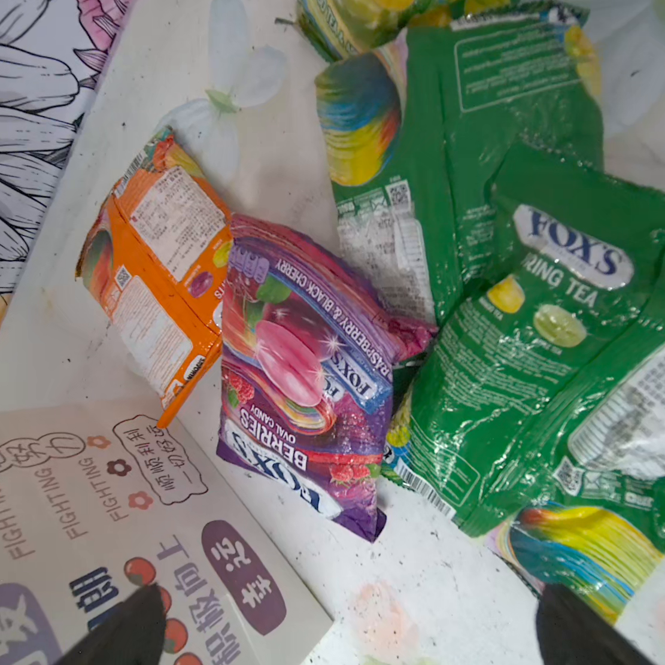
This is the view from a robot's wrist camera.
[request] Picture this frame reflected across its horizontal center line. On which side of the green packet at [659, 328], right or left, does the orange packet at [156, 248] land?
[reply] Left
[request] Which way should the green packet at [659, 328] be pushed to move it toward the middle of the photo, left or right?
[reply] Left
